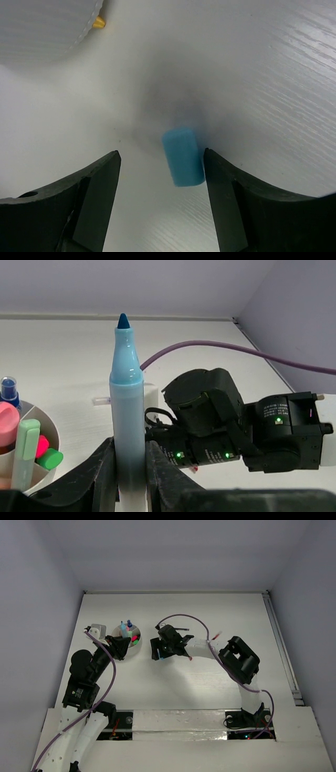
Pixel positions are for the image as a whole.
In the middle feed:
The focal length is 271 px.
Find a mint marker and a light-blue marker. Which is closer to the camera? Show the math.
Mint marker: at (27, 453), depth ≈ 28.9 cm
Light-blue marker: at (127, 418), depth ≈ 11.5 cm
Compare the depths: 11.5 < 28.9
Closer: light-blue marker
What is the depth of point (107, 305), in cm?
73.0
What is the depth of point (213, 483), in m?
0.514
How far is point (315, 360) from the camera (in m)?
0.798
